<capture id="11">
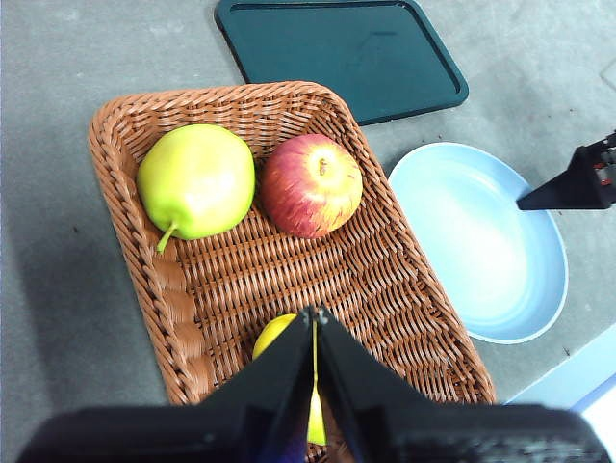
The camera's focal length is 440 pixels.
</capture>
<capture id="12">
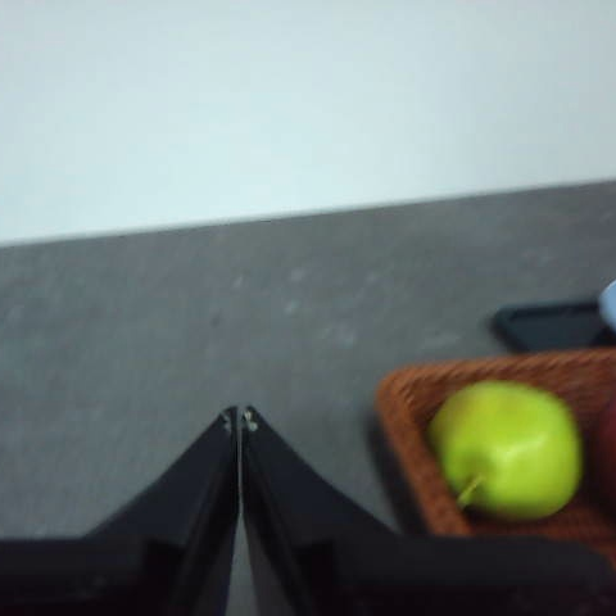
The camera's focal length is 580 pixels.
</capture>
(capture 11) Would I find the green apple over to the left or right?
Left.
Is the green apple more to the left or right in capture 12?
Right.
